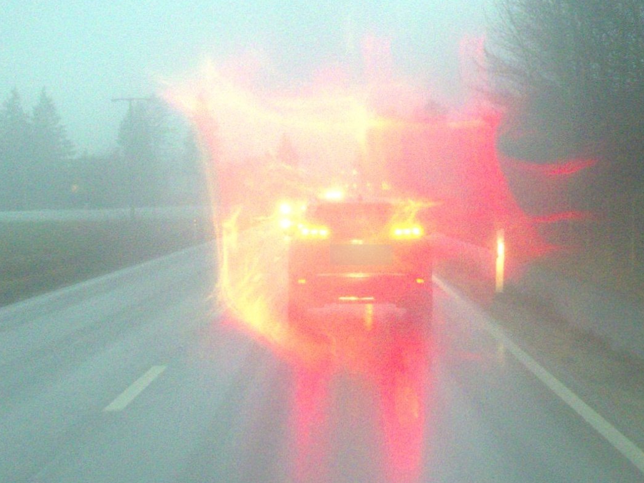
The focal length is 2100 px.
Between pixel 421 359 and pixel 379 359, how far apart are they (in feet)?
1.63

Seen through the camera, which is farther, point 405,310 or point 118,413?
point 405,310

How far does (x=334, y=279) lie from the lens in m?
24.4

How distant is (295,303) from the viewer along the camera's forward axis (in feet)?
79.9

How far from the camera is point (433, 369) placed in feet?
80.1

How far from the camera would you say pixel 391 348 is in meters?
24.5

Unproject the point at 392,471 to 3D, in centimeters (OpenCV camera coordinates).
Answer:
(81, 262, 2419)

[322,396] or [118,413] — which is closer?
[118,413]

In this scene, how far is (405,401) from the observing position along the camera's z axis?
24.5 m

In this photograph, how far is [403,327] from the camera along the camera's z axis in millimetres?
24491

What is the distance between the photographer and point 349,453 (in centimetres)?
2440

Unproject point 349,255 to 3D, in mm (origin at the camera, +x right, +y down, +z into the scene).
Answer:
(311, 154, 24326)

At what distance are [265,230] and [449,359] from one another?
102 inches

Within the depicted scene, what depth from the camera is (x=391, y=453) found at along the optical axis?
2437 centimetres

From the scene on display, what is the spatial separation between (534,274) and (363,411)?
1081 cm

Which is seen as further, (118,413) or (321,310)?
(321,310)

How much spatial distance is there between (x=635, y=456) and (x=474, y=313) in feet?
37.6

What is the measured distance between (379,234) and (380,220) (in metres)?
0.16

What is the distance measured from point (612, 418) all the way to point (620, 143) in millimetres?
41067

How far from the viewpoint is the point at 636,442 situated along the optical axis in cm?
1296

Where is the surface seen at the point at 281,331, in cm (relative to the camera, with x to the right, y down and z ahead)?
(-47, 104, 2454)
